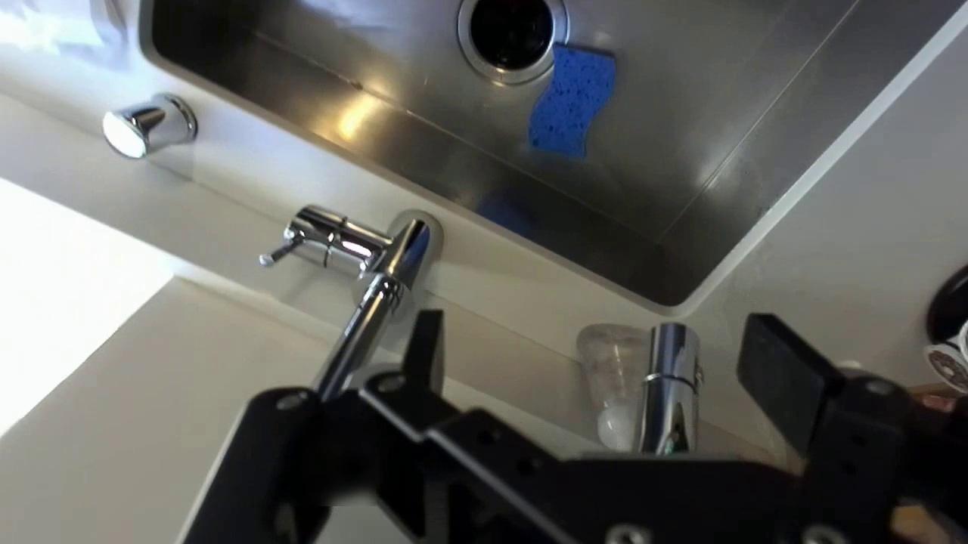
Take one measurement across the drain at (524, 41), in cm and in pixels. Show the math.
Real span ~ 10.9 cm
Edge pixels: (459, 41), (563, 41)
Apparent span = 563 - 459 = 104 px
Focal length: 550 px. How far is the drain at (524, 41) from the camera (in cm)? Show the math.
Depth = focal length * real span / apparent span = 550 * 10.9 / 104 = 57.6 cm
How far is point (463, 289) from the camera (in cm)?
57.0
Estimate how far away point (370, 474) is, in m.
0.115
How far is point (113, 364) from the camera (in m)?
0.374
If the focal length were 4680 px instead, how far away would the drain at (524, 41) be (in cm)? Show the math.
Depth = focal length * real span / apparent span = 4680 * 10.9 / 104 = 490.5 cm
